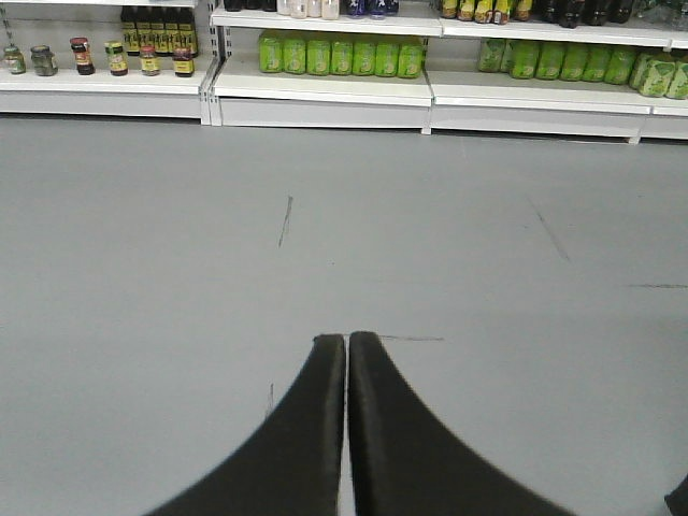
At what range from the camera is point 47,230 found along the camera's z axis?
1634 millimetres

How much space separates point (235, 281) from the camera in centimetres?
149.1

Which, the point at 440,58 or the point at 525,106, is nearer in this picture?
the point at 525,106

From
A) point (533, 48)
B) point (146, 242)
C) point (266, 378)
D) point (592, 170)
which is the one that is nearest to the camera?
point (266, 378)

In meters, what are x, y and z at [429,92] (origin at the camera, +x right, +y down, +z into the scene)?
(0.355, -0.621, 2.221)

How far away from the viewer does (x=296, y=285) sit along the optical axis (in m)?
1.492

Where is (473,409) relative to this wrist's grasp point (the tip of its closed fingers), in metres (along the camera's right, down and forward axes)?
(0.289, 0.343, 1.076)

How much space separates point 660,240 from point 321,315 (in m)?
1.162

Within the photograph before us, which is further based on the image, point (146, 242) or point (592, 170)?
point (592, 170)

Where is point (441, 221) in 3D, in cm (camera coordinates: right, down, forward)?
(32.4, -6.7, 177.7)

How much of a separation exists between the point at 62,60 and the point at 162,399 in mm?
1812

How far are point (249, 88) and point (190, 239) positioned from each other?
2.717ft

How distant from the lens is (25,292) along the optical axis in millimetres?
1416

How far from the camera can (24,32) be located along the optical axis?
2378 mm

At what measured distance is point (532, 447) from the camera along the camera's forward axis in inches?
44.43

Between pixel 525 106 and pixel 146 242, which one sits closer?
pixel 146 242

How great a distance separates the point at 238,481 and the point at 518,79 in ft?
8.393

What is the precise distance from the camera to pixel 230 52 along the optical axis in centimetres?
246.1

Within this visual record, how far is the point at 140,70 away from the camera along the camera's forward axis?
226.9 centimetres

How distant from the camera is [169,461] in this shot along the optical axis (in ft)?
3.492

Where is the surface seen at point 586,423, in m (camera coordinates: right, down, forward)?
(0.533, 0.399, 1.185)

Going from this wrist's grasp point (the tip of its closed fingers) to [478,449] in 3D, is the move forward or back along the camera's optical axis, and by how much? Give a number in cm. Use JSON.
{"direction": "forward", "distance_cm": 99.7}

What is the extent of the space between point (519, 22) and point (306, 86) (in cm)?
90.5

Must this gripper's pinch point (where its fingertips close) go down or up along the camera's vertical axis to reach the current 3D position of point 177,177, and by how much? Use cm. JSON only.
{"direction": "up", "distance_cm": 26.0}

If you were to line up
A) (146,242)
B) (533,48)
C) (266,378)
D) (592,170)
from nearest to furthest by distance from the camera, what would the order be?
(266,378) → (146,242) → (592,170) → (533,48)

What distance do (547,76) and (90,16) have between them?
6.622 feet

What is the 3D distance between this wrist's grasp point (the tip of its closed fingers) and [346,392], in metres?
0.012
